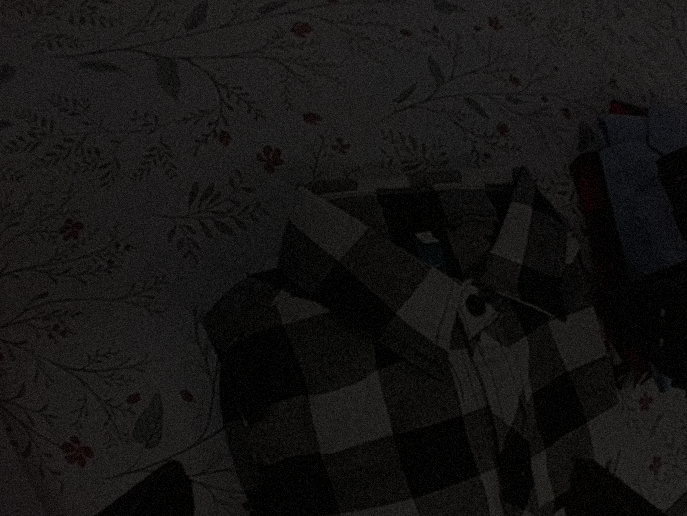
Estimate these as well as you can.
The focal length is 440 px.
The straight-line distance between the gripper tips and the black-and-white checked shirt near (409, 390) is 11.8 centimetres.
